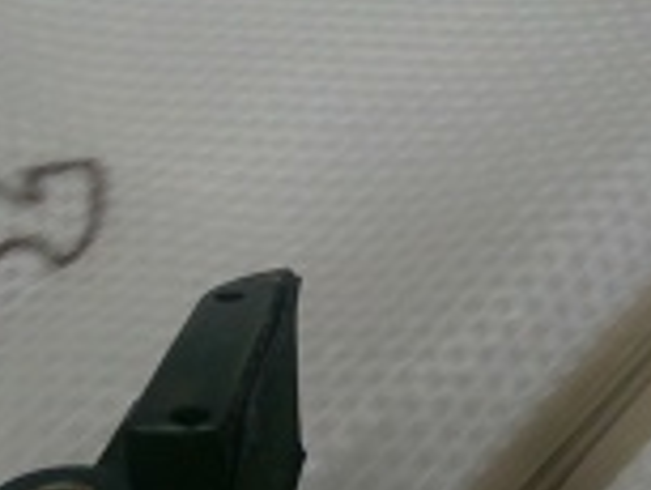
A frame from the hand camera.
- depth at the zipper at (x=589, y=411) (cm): 14
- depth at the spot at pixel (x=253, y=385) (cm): 8
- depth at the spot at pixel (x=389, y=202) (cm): 17
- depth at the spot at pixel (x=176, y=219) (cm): 17
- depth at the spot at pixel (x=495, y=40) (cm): 19
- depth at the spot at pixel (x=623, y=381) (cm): 15
